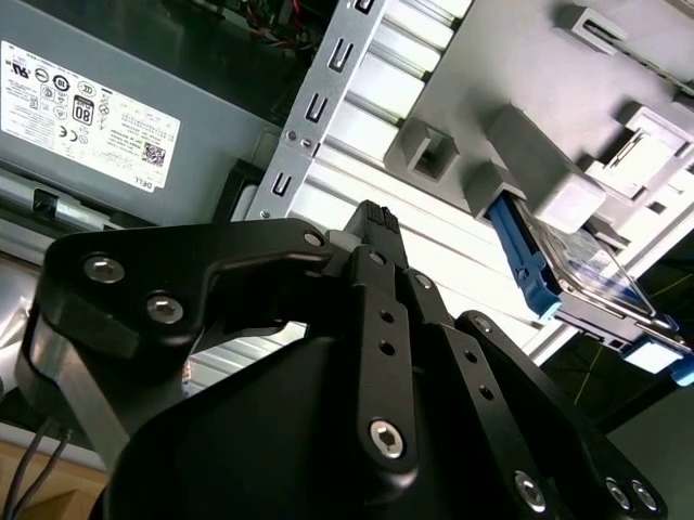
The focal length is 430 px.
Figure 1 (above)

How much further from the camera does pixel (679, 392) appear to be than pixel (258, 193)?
1418 mm.

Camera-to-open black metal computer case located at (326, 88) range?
168 mm.

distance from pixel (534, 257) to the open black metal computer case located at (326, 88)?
171 mm.

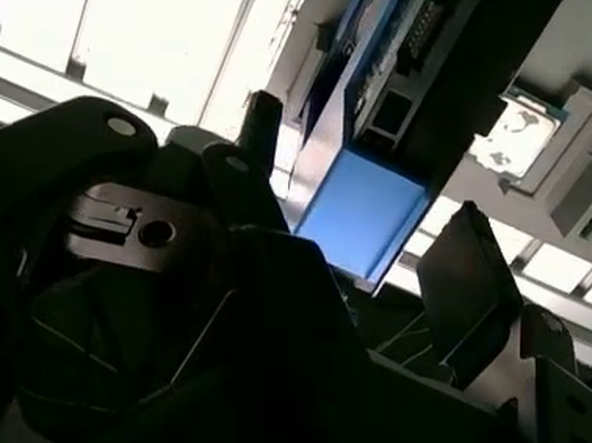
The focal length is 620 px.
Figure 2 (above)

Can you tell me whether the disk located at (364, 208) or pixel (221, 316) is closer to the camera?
Pixel (221, 316).

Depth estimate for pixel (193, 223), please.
104 mm.

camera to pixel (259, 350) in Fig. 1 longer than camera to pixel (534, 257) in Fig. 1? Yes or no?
Yes.

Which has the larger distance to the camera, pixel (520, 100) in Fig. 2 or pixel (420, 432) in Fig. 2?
Pixel (520, 100) in Fig. 2.

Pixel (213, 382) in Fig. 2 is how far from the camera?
77 mm.

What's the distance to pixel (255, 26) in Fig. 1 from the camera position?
290 mm.

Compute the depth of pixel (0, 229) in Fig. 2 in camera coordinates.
77 mm.

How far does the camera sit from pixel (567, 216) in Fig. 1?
223 mm.

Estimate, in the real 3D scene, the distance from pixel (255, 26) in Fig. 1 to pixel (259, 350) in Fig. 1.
332 mm.

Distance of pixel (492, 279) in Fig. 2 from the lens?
128 mm.

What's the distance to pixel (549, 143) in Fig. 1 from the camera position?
254 mm.

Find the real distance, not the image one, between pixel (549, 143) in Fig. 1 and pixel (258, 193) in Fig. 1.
175 mm.

